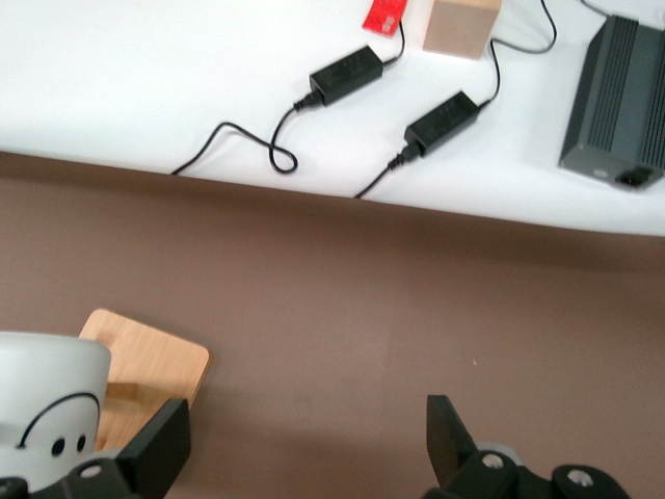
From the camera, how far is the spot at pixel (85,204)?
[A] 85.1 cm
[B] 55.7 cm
B

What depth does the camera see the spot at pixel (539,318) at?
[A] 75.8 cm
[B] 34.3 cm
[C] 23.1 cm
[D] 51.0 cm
D

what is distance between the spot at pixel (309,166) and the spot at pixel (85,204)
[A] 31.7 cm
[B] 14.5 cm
A

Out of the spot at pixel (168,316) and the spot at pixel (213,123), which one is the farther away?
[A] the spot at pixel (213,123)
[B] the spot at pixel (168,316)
A

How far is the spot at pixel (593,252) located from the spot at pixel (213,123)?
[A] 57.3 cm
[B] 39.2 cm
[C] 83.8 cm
A

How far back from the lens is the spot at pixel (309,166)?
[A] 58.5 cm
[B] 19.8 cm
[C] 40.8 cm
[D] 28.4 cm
A

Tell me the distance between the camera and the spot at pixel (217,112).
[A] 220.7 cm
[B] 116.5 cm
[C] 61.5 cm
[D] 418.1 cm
C

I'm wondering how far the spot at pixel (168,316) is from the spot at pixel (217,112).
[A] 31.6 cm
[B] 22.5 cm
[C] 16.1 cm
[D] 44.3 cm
A

